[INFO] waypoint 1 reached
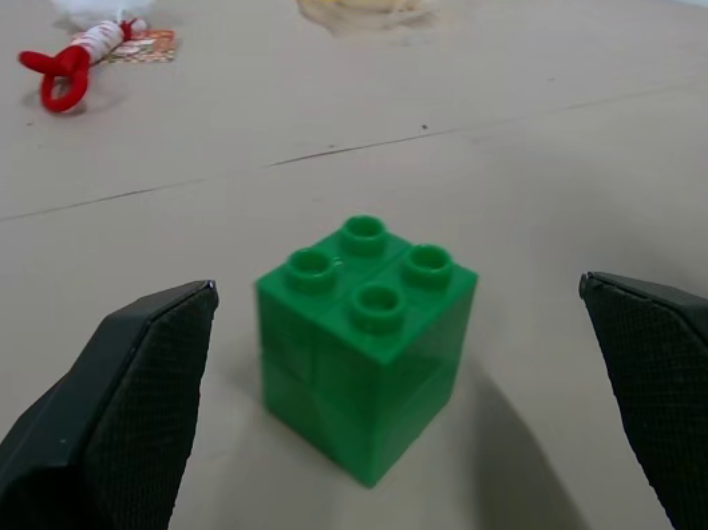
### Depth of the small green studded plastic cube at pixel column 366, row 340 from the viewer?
Approximately 89 mm

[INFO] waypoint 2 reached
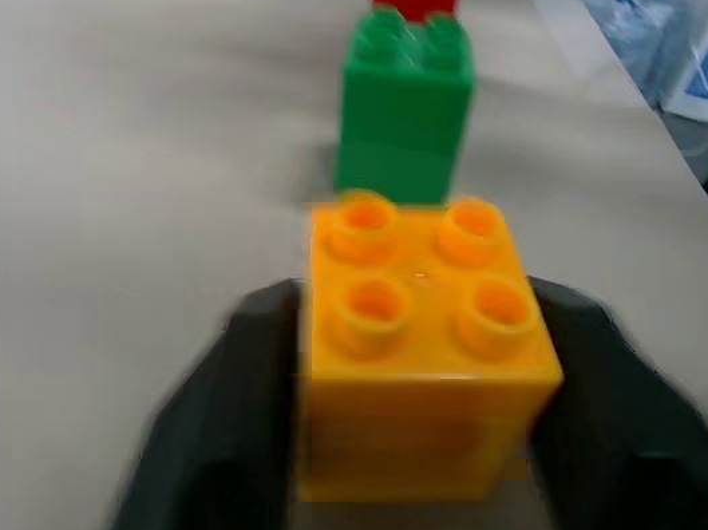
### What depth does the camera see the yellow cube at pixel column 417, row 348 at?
Approximately 70 mm

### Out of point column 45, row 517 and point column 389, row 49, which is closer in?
Point column 45, row 517

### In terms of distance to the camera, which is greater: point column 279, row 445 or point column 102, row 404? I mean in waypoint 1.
Point column 279, row 445

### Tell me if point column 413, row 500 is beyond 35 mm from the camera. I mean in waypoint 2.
Yes

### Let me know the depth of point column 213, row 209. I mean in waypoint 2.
Approximately 132 mm

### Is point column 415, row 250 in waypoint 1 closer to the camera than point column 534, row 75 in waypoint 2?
Yes

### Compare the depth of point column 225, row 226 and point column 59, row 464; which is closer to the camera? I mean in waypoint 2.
Point column 59, row 464

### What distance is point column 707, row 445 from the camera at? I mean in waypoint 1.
Approximately 66 mm

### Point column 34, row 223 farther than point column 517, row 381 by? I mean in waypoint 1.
Approximately 46 mm

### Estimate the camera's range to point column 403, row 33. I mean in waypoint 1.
Approximately 393 mm

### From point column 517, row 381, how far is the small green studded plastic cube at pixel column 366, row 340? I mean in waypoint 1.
Approximately 54 mm

